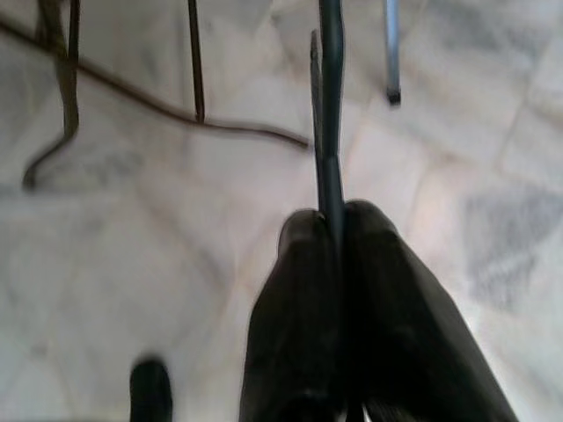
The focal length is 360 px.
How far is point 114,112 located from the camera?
32.82 inches

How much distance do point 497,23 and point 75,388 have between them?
1.155 metres

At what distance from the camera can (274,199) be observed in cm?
70.4

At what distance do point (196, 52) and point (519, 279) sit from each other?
2.404 ft

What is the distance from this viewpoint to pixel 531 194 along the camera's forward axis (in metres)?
0.655

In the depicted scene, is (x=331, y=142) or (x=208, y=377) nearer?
(x=331, y=142)

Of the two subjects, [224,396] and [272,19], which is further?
[272,19]

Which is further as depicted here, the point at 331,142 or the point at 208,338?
the point at 208,338

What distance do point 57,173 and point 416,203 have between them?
797 mm

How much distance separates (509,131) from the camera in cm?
69.5

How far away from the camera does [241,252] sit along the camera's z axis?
68.1 cm

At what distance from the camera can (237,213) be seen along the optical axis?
2.320ft

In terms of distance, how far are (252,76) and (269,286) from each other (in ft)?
2.650

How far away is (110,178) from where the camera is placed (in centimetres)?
79.8

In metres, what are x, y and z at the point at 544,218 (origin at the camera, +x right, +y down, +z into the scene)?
(0.476, 0.018, 0.641)

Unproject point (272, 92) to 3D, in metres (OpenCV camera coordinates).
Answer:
(-0.022, -0.258, 0.789)

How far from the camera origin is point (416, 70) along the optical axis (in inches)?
29.83

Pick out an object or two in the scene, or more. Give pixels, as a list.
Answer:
- pale floor (132, 220)
